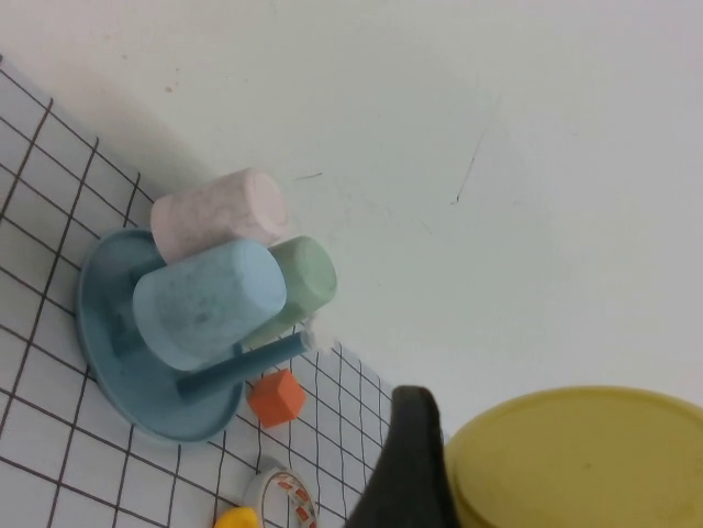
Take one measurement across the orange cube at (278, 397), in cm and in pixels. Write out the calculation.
Real size: about 4.7 cm
Endpoints: (255, 413), (299, 384)
Apparent size = sqrt((299 - 255)^2 + (413 - 384)^2) = 53 px
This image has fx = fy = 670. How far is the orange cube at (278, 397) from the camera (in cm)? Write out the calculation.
Distance from the camera = focal length * real size / apparent size = 670 * 4.7 / 53 = 59.4 cm
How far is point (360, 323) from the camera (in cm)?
78.2
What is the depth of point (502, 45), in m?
0.557
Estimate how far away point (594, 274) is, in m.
0.730
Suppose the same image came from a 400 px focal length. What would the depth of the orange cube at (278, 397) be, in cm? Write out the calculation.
Distance from the camera = focal length * real size / apparent size = 400 * 4.7 / 53 = 35.5 cm
